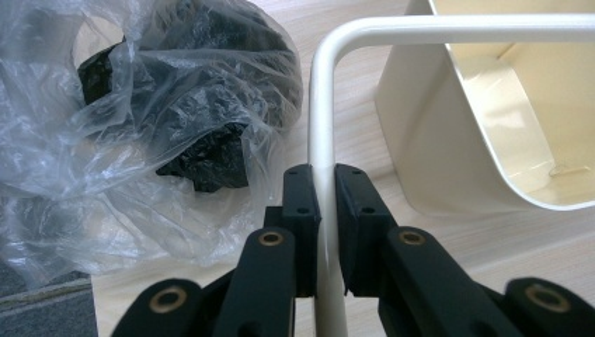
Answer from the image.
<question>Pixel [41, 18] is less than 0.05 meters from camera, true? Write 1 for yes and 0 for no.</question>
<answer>0</answer>
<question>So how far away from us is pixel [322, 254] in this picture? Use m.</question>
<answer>0.092 meters</answer>
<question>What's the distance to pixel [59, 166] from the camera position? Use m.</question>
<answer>0.122 meters</answer>
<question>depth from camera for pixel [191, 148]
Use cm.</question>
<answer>18.1 centimeters</answer>
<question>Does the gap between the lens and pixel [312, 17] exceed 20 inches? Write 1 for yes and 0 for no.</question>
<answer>0</answer>
